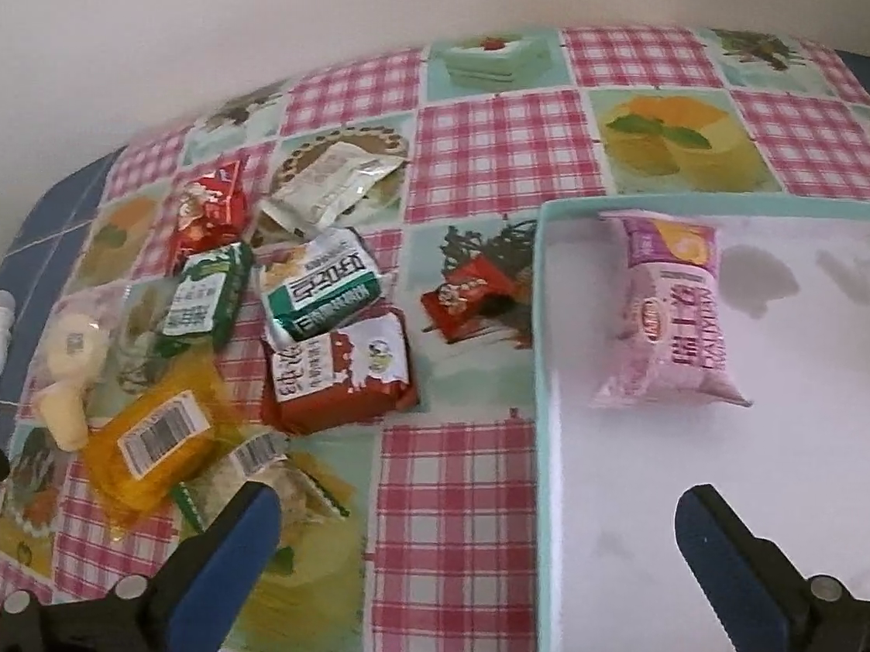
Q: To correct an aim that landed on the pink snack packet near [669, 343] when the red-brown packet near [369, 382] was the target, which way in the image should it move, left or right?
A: Left.
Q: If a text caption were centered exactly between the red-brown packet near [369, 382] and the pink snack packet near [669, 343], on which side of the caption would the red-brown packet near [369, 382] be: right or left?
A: Left.
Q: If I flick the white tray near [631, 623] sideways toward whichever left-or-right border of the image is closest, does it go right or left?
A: Right.
